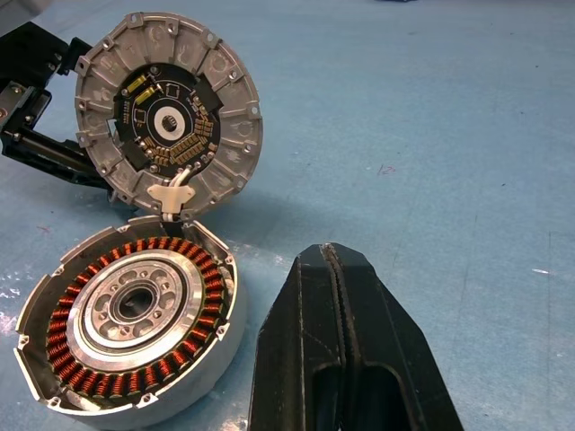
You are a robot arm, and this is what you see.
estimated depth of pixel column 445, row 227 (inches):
7.8
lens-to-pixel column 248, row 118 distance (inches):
6.4
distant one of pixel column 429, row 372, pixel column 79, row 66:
pixel column 79, row 66
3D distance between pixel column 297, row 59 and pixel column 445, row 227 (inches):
8.8
